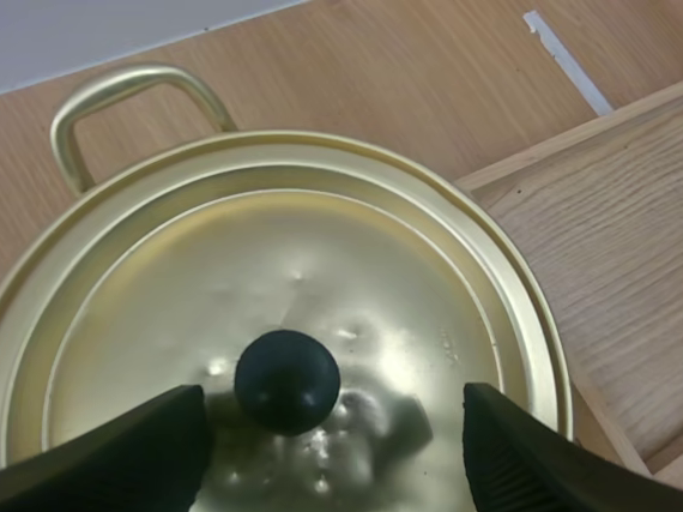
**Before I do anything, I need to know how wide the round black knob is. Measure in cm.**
About 2.5cm

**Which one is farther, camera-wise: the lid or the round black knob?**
The lid

